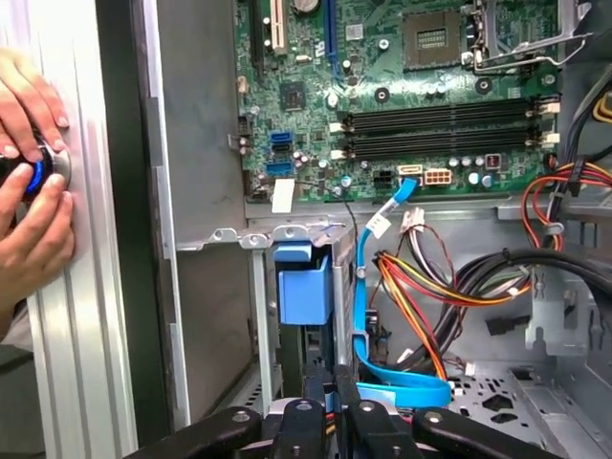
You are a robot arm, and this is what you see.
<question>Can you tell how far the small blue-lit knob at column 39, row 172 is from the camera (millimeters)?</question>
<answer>361</answer>
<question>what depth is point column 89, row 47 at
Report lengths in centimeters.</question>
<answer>36.7</answer>
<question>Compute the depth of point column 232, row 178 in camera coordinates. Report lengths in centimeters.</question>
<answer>31.5</answer>
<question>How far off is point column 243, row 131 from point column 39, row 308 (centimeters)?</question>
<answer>30.8</answer>
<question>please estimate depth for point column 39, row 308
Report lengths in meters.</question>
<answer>0.411</answer>
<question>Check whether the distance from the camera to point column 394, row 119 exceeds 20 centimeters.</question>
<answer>yep</answer>
